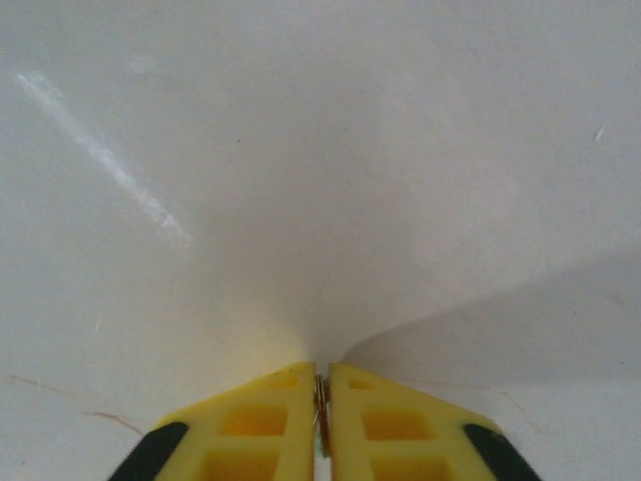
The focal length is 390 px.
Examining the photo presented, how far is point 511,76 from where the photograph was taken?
7.6 centimetres

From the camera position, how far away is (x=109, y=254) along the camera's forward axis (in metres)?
0.083

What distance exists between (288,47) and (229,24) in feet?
0.037

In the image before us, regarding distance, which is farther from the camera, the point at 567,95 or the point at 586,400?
the point at 586,400

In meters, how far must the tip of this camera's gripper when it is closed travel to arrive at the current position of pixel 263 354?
0.016

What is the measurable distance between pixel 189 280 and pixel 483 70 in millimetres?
73

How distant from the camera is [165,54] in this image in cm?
7.2

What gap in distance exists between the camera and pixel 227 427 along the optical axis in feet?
0.223

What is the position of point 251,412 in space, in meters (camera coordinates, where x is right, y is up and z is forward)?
(-0.012, -0.031, 0.072)

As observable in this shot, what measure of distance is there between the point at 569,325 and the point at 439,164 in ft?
0.170

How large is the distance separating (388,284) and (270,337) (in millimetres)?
30

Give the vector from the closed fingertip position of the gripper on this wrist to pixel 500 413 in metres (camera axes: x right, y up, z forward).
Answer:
(0.045, -0.011, 0.006)

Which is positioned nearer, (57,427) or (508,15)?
(508,15)

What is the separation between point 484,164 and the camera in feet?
0.264

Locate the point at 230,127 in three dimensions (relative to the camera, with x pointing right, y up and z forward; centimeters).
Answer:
(-1.7, 2.2, 7.7)

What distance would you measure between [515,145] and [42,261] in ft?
0.334

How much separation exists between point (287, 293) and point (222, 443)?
0.115 ft

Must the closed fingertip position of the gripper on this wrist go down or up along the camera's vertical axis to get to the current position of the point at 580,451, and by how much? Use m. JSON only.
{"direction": "down", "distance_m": 0.023}

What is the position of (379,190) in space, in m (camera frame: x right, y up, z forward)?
(0.013, 0.010, 0.081)

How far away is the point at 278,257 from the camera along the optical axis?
85mm

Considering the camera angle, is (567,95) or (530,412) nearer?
(567,95)

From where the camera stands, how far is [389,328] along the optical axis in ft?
0.300

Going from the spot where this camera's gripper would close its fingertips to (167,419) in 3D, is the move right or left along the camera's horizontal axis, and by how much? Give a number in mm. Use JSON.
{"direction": "left", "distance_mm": 27}

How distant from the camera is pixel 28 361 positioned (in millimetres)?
91

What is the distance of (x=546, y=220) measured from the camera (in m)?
0.085
